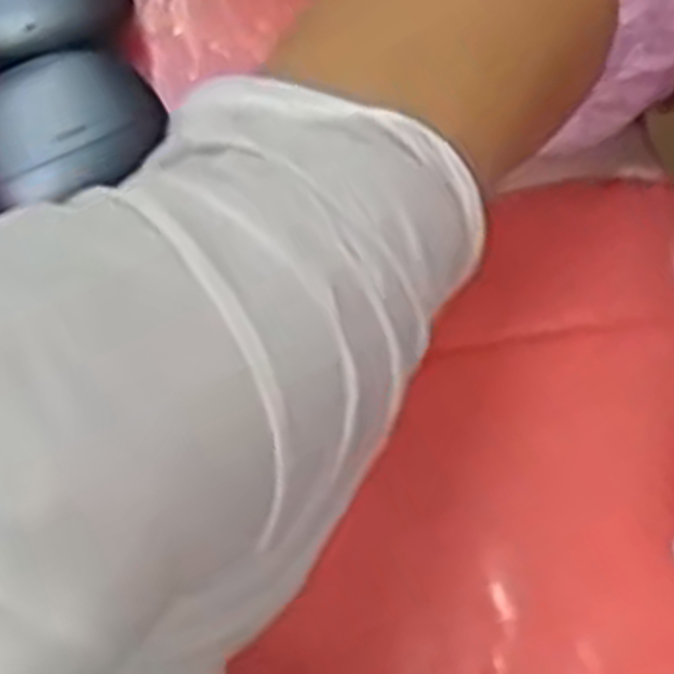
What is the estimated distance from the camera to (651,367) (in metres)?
0.322

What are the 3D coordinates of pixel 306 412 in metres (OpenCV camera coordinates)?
(-0.005, 0.011, 0.200)

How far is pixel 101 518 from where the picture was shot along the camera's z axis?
170mm

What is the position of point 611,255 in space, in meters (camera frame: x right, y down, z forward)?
(0.068, -0.021, 0.341)

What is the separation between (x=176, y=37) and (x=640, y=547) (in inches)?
7.06

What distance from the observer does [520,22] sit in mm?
280

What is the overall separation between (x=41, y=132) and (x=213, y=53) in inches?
2.71

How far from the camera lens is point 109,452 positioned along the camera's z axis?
174 mm

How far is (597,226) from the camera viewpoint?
347mm

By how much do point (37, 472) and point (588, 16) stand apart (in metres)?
0.169

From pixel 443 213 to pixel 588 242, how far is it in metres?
0.122

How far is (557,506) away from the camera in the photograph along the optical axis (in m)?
0.300

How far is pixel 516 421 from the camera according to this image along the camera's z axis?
0.306 metres

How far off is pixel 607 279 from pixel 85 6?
0.490 ft

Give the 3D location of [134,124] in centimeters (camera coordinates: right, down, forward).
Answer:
(-4.9, -5.1, 30.9)

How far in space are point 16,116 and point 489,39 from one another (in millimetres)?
115

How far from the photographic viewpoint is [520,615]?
287mm

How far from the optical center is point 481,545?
293 mm
